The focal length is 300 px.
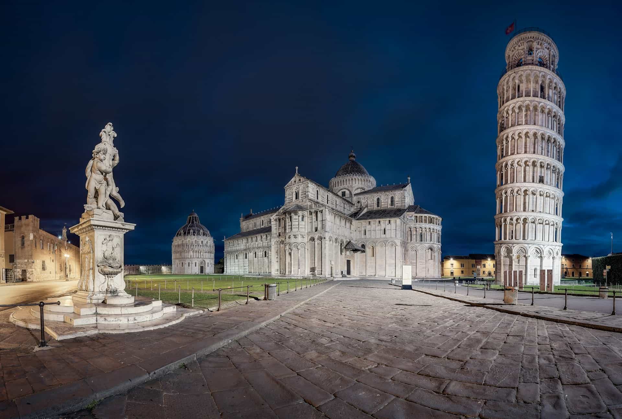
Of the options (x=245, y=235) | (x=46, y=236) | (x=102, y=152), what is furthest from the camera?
(x=245, y=235)

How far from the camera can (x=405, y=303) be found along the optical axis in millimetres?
13320

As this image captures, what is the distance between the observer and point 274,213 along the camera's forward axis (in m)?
67.8

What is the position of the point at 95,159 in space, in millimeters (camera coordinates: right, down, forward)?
(-6231, -1430, 8531)

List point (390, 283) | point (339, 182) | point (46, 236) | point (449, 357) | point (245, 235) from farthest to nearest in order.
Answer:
point (245, 235)
point (339, 182)
point (46, 236)
point (390, 283)
point (449, 357)

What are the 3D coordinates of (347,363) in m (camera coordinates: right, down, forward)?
(0.62, 2.58, 4.97)

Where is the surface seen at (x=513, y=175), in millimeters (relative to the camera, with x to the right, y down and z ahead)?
(25813, -4333, 37656)

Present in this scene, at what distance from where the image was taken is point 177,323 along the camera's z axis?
7586 millimetres

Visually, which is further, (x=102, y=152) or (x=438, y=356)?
(x=102, y=152)

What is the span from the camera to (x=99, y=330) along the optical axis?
6.47 metres

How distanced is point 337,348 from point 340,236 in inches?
1585

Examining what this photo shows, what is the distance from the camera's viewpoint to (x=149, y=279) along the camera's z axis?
40.2m

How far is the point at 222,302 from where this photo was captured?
1213 centimetres

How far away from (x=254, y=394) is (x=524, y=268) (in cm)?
4228

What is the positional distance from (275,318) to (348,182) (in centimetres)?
5253

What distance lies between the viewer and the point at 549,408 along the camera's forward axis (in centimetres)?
350

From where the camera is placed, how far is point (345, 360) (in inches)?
200

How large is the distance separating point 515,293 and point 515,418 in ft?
39.1

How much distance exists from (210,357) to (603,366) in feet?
21.7

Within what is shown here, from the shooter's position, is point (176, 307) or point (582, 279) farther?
point (582, 279)

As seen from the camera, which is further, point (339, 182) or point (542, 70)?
point (339, 182)

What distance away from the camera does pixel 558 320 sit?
8992 millimetres

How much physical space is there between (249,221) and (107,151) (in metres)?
69.2
